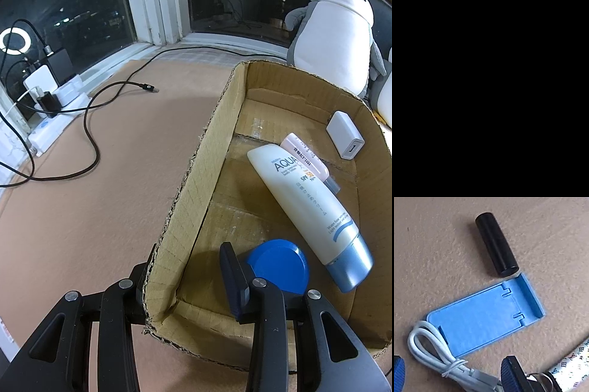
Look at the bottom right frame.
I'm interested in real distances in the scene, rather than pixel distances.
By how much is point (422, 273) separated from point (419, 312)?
3.1 cm

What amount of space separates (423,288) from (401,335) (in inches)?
1.46

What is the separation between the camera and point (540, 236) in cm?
18.8

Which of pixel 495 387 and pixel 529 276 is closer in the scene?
pixel 495 387

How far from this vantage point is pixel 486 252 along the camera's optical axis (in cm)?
17.4

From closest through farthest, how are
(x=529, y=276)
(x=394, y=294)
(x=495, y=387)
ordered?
(x=495, y=387), (x=394, y=294), (x=529, y=276)

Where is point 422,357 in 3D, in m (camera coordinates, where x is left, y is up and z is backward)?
(0.043, -0.040, -0.132)

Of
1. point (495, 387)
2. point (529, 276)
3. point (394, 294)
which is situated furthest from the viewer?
point (529, 276)

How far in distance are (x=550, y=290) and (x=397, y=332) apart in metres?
0.119

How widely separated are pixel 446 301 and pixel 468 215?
80mm

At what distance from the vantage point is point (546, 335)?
0.521 ft

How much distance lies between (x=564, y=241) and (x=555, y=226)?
0.64 inches

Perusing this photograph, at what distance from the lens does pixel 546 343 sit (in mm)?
157

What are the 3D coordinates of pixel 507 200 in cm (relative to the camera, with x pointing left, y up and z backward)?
(-1.8, 8.8, -19.7)

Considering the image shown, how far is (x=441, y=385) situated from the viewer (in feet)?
0.447

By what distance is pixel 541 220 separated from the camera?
195 mm

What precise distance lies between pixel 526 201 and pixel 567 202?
48 mm

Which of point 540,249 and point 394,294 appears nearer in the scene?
point 394,294

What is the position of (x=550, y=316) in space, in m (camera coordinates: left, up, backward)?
(-0.045, -0.016, -0.164)

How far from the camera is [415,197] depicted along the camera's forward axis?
0.183 meters

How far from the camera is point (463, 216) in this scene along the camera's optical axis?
0.182m

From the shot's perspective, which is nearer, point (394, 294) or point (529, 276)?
point (394, 294)

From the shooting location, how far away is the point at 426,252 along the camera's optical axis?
16.6cm
